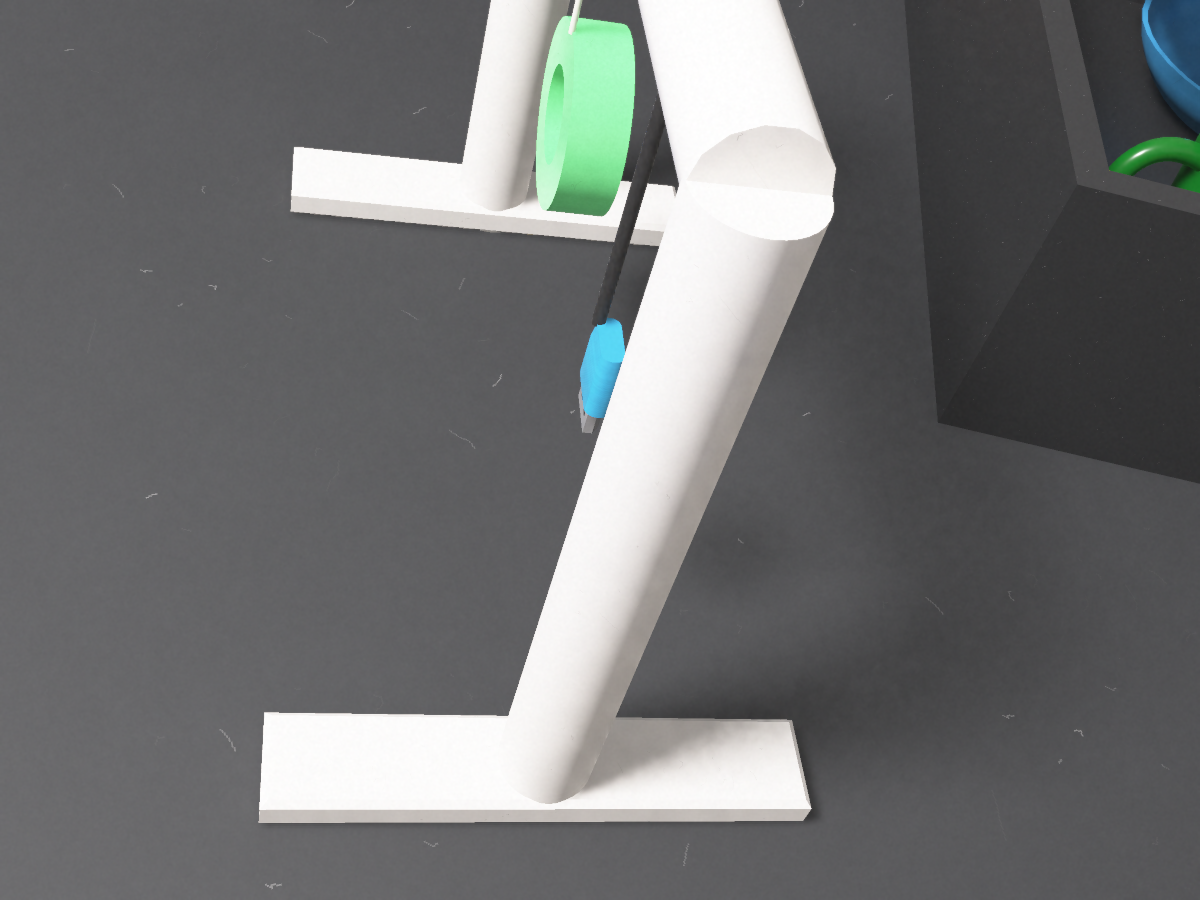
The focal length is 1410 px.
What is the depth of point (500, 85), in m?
0.52
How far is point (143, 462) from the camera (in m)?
0.46
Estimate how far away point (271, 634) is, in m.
0.43
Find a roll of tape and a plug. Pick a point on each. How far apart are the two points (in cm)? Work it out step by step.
Roll of tape: pixel (585, 117), depth: about 42.5 cm
Plug: pixel (600, 372), depth: about 36.6 cm
Difference in the image plane: about 8.0 cm
Depth difference = 42.5 - 36.6 = 5.9 cm
Total distance = sqrt(difference in the image plane^2 + depth difference^2) = sqrt(8.0^2 + 5.9^2) = 9.9 cm
